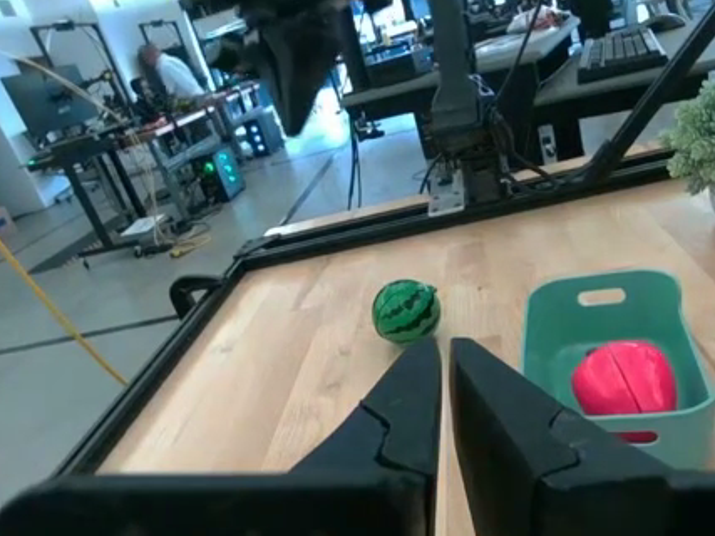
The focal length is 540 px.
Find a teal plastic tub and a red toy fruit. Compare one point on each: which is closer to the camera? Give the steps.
Teal plastic tub: pixel (573, 324), depth ≈ 42.2 cm
Red toy fruit: pixel (622, 376), depth ≈ 31.2 cm
Comparison: 31.2 < 42.2
Closer: red toy fruit
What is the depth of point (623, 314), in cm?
40.8
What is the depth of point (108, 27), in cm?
484.3
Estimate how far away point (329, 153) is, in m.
5.083
